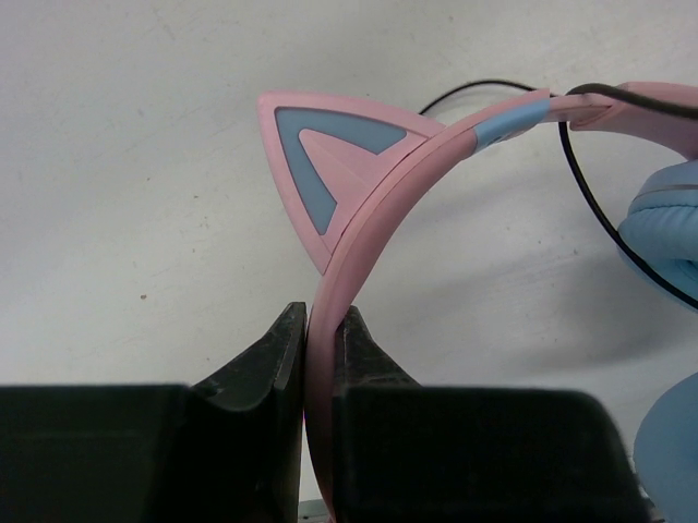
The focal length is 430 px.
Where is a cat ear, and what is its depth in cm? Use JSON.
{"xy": [333, 147], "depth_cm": 12.0}
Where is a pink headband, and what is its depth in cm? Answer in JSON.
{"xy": [374, 185], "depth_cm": 12.0}
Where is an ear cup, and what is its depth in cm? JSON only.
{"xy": [660, 226], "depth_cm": 13.5}
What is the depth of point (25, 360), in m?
0.436
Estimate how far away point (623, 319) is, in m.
0.256
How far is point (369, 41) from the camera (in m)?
0.274
